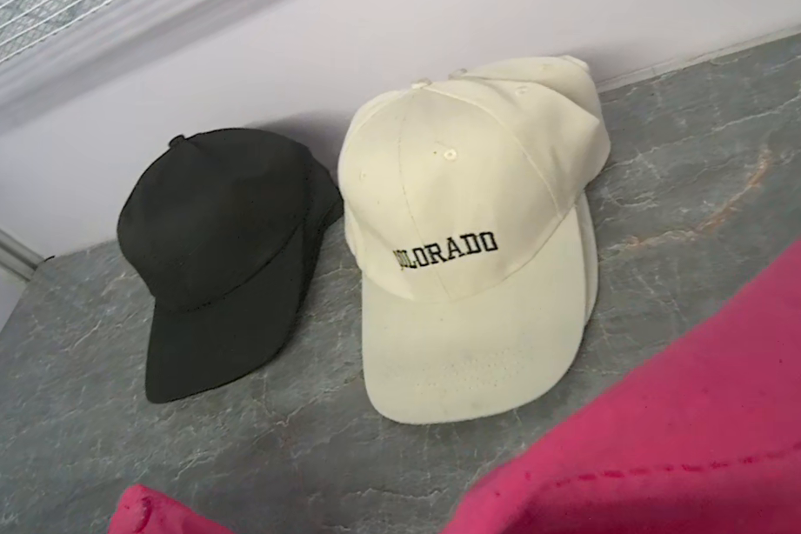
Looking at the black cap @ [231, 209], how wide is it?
6.2 inches
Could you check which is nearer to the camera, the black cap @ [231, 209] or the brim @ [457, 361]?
the brim
